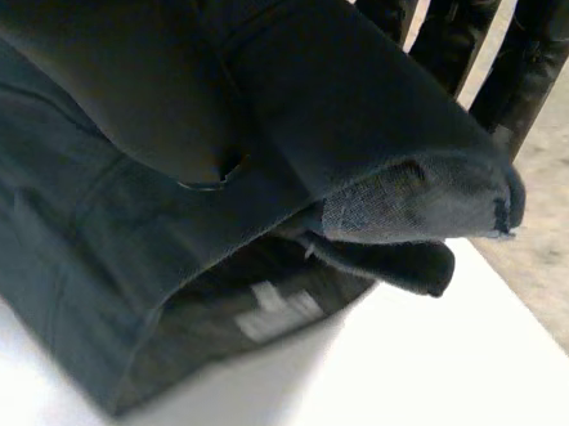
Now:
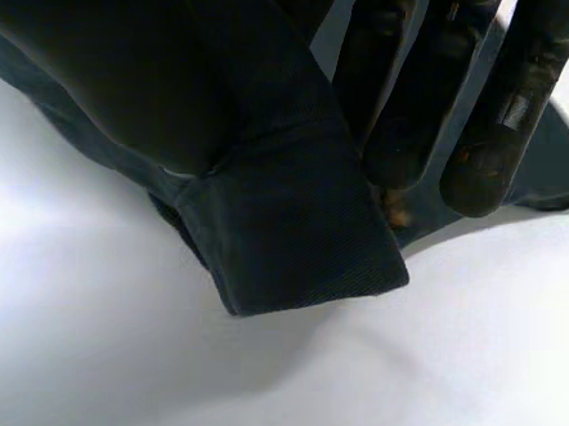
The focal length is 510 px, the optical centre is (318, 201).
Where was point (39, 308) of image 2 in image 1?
out of view
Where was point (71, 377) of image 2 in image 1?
out of view
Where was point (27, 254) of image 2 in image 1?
out of view
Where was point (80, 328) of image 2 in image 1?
out of view
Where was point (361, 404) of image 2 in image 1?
out of view
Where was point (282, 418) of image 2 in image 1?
out of view
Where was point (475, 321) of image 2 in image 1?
out of view
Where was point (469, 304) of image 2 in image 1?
out of view
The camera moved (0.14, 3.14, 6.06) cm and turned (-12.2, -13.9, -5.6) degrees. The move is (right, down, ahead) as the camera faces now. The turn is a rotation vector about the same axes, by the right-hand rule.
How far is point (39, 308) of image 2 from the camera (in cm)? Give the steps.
In image 1: out of view, so can't triangulate
Estimated depth ~ 17.0 cm
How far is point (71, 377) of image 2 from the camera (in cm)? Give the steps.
In image 1: out of view, so can't triangulate
Estimated depth ~ 16.5 cm
